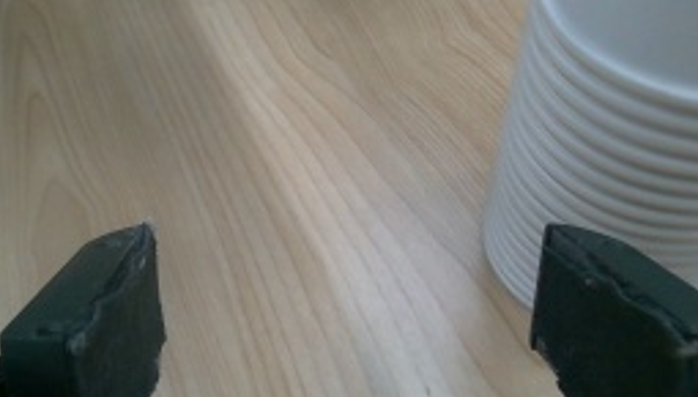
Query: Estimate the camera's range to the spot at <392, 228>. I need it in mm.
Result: 208
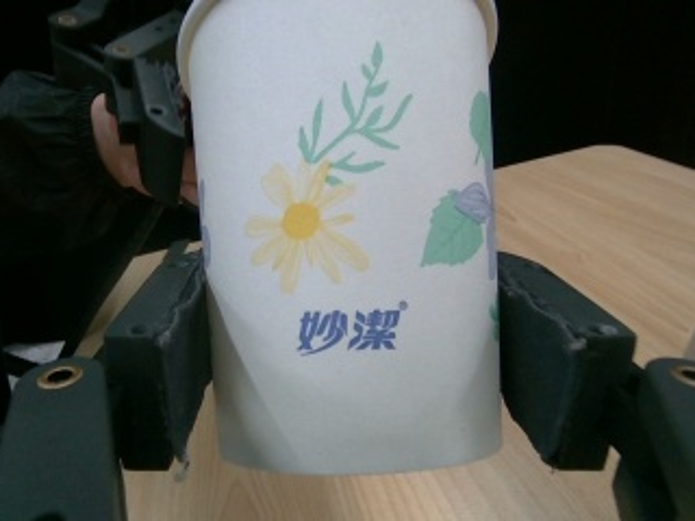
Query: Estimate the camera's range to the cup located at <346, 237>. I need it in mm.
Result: 72
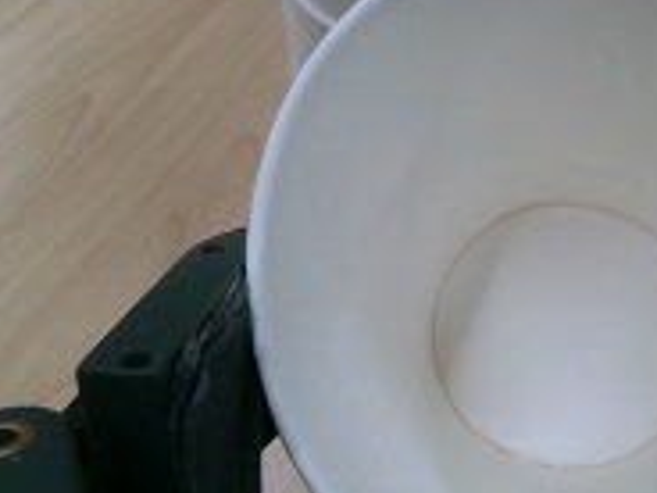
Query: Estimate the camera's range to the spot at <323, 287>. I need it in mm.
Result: 98
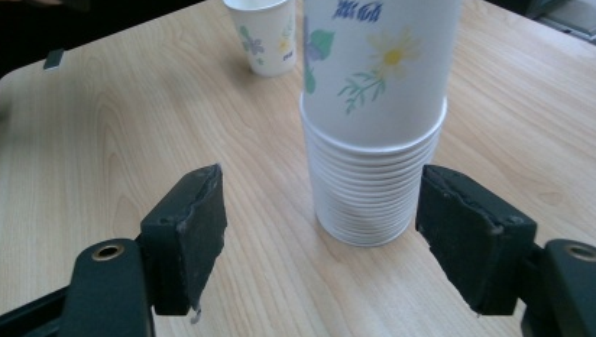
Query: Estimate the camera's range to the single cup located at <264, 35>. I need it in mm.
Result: 304
